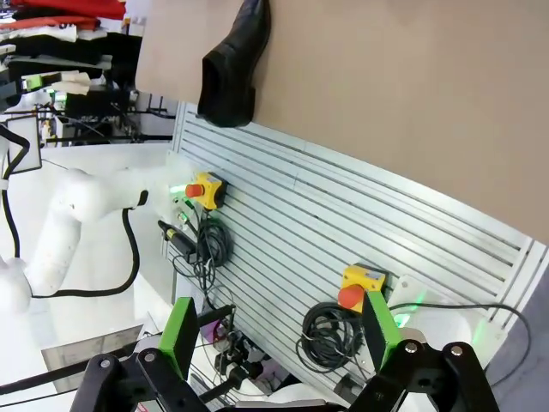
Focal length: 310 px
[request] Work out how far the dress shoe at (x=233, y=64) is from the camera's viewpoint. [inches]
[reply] 18.8 inches.
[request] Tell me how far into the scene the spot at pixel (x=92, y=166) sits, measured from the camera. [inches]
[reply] 38.9 inches.
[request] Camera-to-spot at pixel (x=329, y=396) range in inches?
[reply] 26.7 inches.
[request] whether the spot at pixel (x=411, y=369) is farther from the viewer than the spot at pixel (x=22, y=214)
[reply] No.
